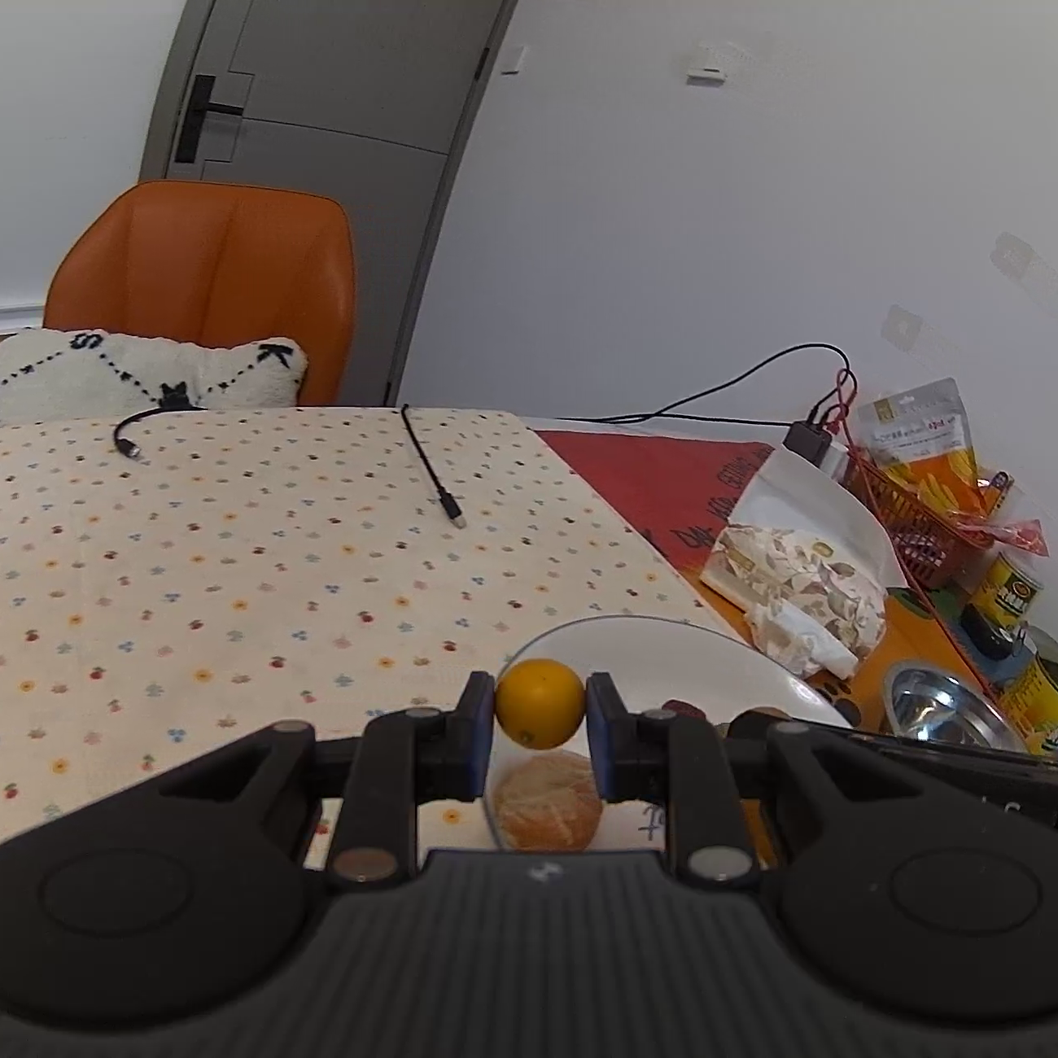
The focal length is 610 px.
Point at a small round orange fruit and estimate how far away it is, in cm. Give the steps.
Pixel: (540, 702)
Edges: (539, 658), (539, 749)
Span in the image = 749 − 658 = 91 px
Actual span ≈ 2.3 cm
Distance = focal length × actual span / span in the image = 610 × 2.3 / 91 = 15.4 cm
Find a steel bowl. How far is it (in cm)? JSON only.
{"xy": [950, 717], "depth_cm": 33.4}
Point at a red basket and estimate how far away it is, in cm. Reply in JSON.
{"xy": [917, 521], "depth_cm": 60.7}
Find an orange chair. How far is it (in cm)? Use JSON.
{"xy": [209, 277], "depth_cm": 71.0}
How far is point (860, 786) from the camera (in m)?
0.08
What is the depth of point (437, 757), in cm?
9.9
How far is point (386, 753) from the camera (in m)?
0.09
